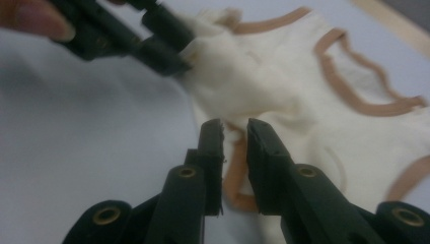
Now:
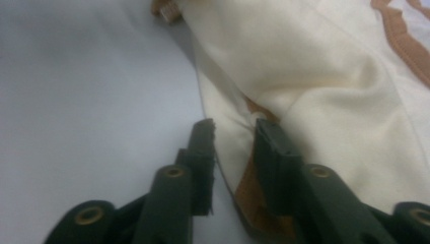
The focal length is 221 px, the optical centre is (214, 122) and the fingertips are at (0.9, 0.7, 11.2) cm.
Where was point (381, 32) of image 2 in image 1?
[318, 71]
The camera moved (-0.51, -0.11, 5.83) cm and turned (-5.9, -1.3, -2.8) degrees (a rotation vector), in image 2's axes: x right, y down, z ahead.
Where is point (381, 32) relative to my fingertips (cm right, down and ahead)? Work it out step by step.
Same point in image 1: (318, 71)
Lens distortion: small
With the camera's turn undone = (318, 71) rotated by (5.9, 1.3, 2.8) degrees = (330, 51)
Parallax in x = 330 − 381 = -51 px
Pixels from centre = 330 − 214 = 116 px
Depth = (focal length × move right − pixels from centre × move ahead) / parallax = (221 × (-0.51) − 116 × 5.83) / (-51) = (-112.71 − 676.28) / (-51) = -788.99 / (-51) = 15.5 cm
Right of the camera = (x − centre x) × depth / focal length = (381 − 214) × 15.5 / 221 = 11.7 cm
Down from the camera = (y − centre y) × depth / focal length = (32 − 122) × 15.5 / 221 = -6.3 cm
Offset = (right, down, depth) − fingertips = (11.7, -6.3, 15.5) − (0.9, 0.7, 11.2) = (10.8, -7.0, 4.3) cm
If I closed now, would that point be between the fingertips? no
